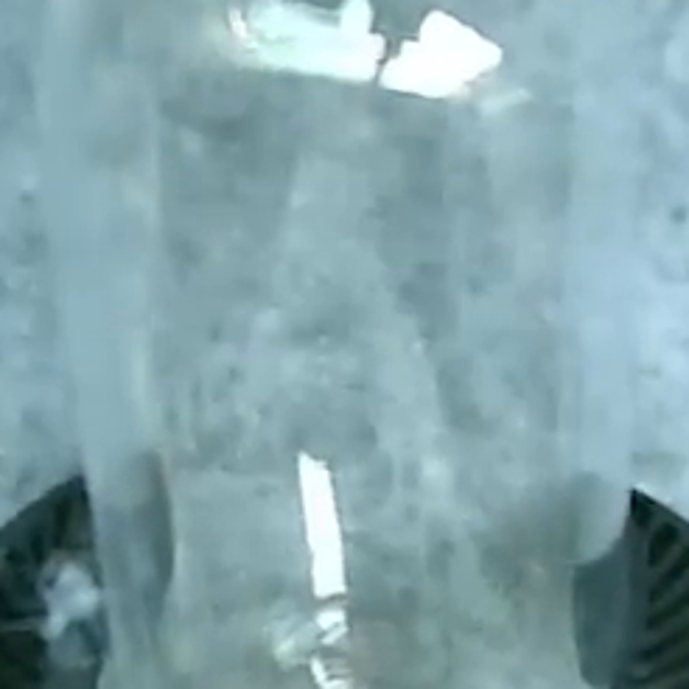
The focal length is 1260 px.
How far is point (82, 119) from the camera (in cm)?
10.8
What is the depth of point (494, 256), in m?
0.109
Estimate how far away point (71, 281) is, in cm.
11.3
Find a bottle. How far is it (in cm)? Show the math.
Position in the image: (331, 93)
Edge pixels: (57, 268), (628, 268)
Size in pixels = 628 − 57 = 571 px
Actual size ≈ 5.1 cm
Distance = focal length × actual size ÷ size in pixels = 1260 × 5.1 ÷ 571 = 11.3 cm
